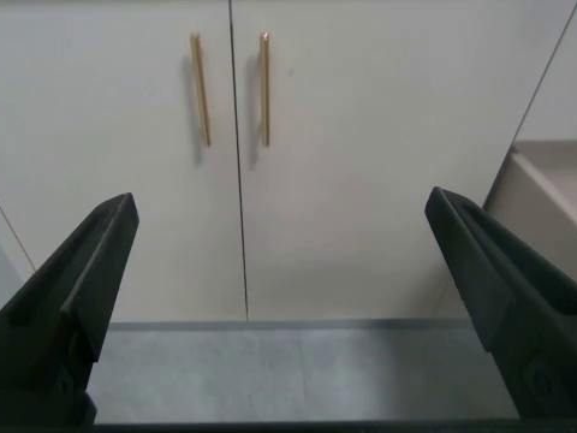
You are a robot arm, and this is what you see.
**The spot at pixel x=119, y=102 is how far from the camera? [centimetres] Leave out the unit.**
50.9

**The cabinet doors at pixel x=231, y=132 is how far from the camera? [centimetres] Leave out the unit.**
55.4

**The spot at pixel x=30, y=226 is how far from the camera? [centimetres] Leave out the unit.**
63.9

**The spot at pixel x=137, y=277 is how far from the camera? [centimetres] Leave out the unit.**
74.6

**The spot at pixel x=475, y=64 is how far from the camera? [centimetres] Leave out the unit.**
51.6

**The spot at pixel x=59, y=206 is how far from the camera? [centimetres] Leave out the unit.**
61.5

